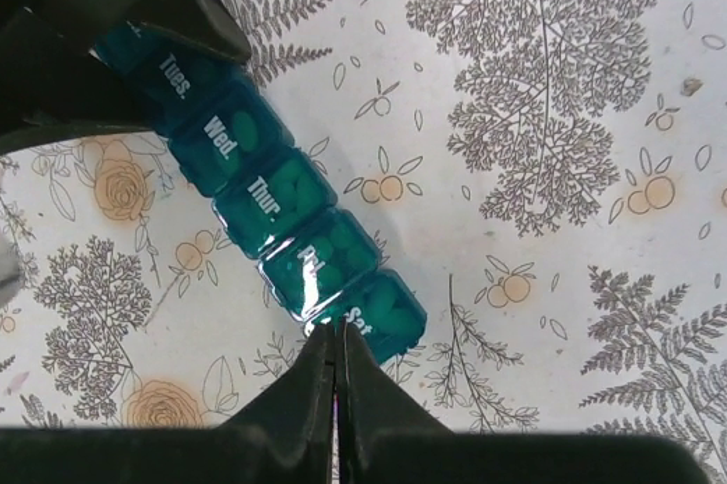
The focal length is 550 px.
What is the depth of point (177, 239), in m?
0.23
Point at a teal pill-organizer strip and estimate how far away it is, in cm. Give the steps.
Location: (235, 149)
Opposite edges: (221, 220), (304, 157)
Size in the image = √((304 − 221)² + (220 − 157)²) = 104 px
Physical size ≈ 3.9 cm
Distance = focal length × physical size / size in the image = 550 × 3.9 / 104 = 20.6 cm
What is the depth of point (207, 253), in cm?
23.3
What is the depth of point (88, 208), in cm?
24.3
